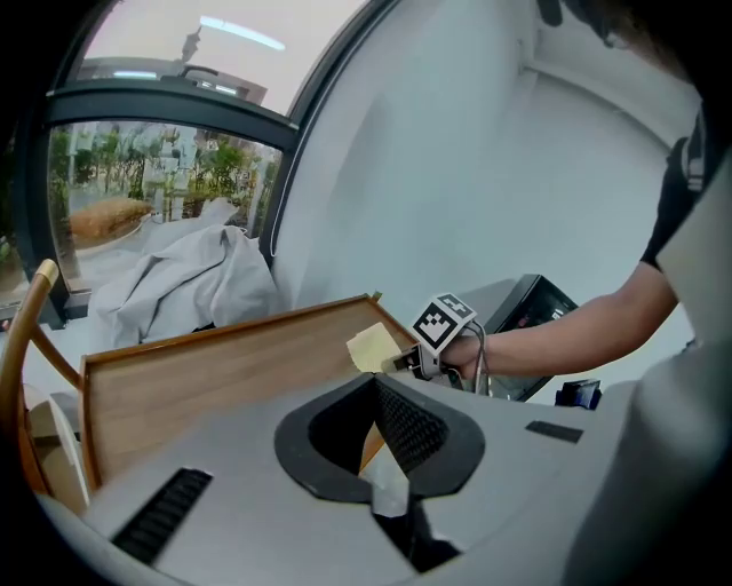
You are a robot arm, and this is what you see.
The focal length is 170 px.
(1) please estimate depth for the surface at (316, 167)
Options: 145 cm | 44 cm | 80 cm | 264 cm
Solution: 44 cm
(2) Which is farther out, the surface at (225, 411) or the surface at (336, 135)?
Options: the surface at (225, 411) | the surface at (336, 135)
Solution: the surface at (336, 135)
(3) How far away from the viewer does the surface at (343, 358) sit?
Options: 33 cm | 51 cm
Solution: 33 cm
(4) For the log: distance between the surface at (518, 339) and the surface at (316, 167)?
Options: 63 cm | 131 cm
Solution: 63 cm
